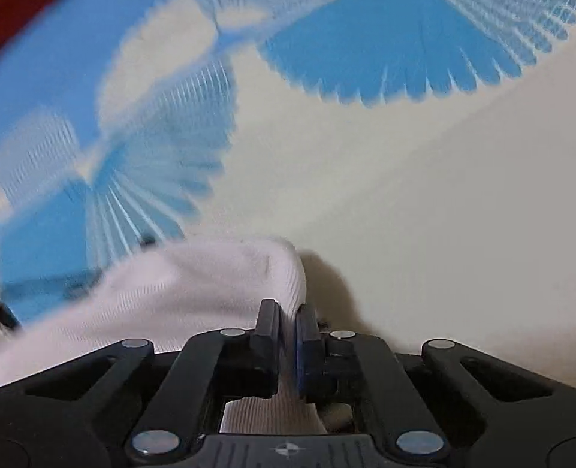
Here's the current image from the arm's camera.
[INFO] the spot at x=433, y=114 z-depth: 22.1 cm
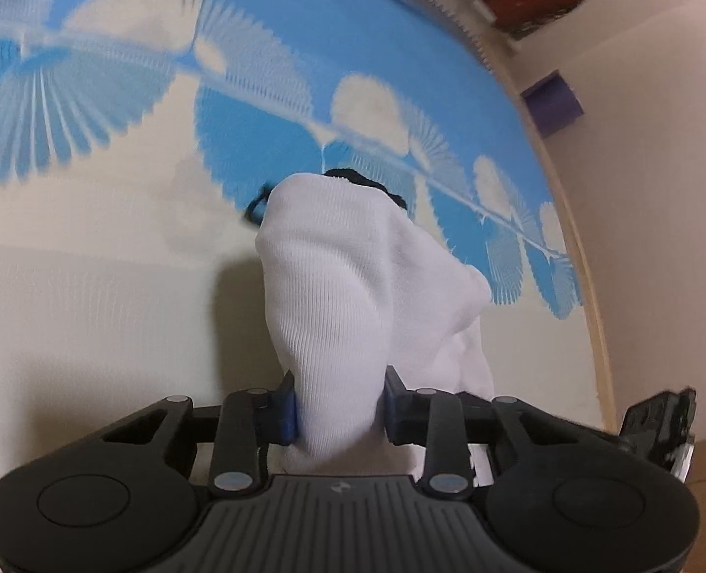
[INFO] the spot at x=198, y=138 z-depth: 21.1 cm
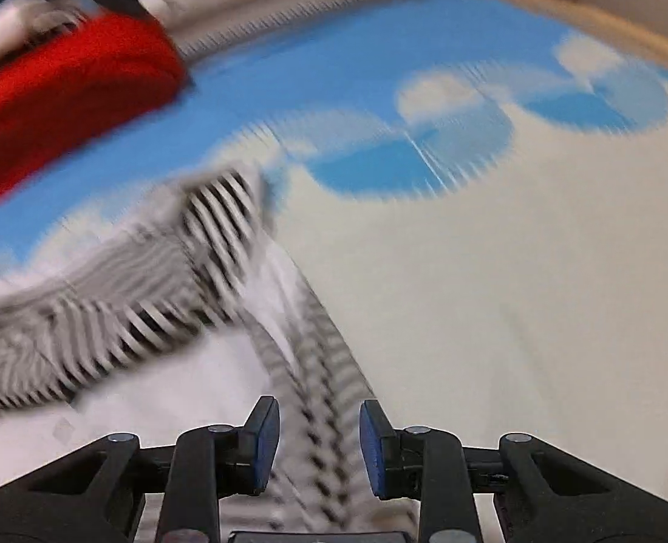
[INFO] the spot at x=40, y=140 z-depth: 80.1 cm
